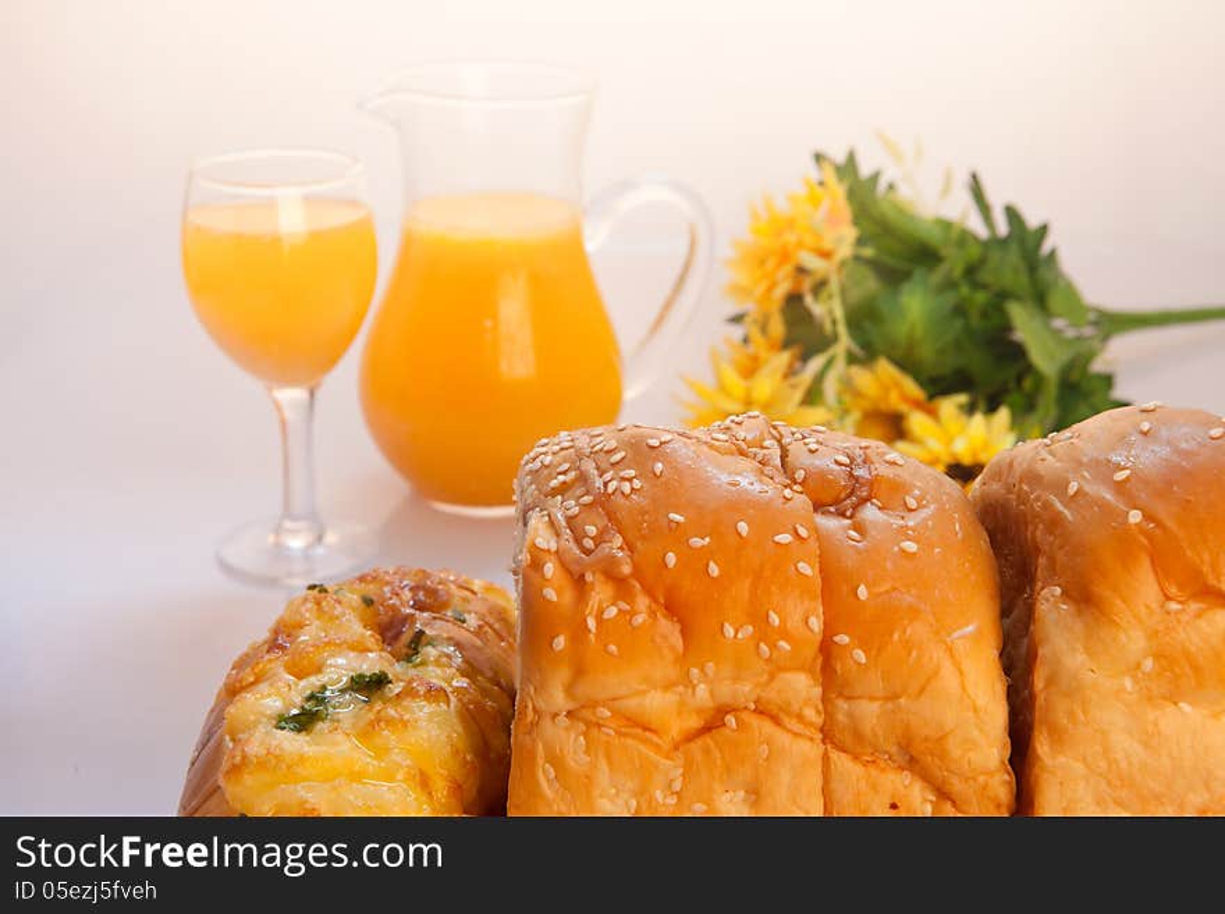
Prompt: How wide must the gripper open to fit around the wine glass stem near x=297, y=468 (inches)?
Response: 0.5 inches

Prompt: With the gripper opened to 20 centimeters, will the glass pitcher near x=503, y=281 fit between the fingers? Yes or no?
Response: yes

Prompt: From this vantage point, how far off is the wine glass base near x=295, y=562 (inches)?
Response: 38.7 inches

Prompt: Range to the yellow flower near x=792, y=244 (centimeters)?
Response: 104.2 centimeters

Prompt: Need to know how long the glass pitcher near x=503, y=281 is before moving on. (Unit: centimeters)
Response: 17.9 centimeters

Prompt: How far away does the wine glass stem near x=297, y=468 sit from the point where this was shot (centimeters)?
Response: 100.3 centimeters

